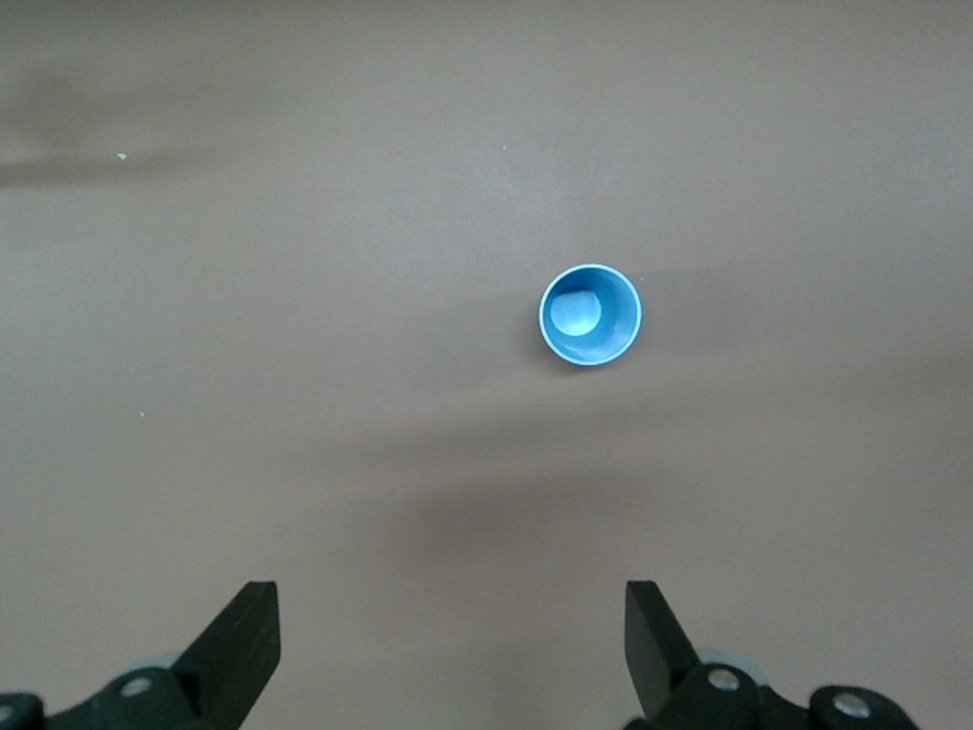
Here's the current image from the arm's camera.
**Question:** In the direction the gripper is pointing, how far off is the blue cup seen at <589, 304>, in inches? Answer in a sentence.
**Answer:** The along-axis distance from the fingertips to the blue cup seen at <589, 304> works out to 16.2 in.

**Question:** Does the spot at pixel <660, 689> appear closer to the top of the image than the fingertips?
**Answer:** No.

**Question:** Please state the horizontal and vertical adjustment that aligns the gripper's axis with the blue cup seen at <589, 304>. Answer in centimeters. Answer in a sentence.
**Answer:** The in-plane displacement from the gripper axis to the blue cup seen at <589, 304> amounts to 10.3 cm to the right and 9.0 cm up.

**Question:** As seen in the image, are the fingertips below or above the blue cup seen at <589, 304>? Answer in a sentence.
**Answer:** In the image, the fingertips are below the blue cup seen at <589, 304>.

